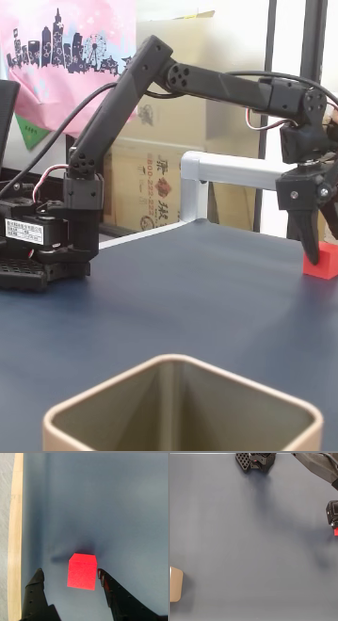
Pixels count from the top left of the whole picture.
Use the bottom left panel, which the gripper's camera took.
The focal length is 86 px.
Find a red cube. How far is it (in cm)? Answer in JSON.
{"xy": [81, 571], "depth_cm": 11.2}
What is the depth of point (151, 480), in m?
0.139
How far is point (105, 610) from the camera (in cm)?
15.8
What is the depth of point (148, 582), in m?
0.154
